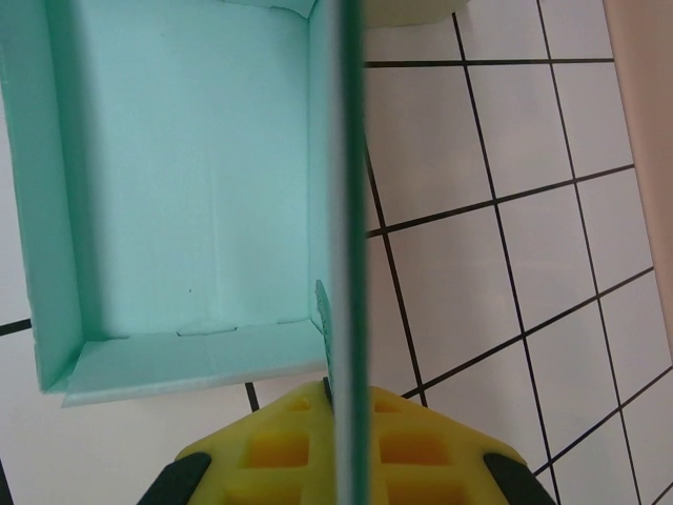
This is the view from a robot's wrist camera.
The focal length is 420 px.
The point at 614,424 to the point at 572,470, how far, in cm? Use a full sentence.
The point at 614,424 and the point at 572,470 are 7 cm apart.
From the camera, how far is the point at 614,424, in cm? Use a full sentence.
From where the picture was taken, the point at 614,424 is about 35 cm away.
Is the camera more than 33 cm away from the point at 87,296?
No
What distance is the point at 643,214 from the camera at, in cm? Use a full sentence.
The z-distance from the camera to the point at 643,214 is 39 cm.
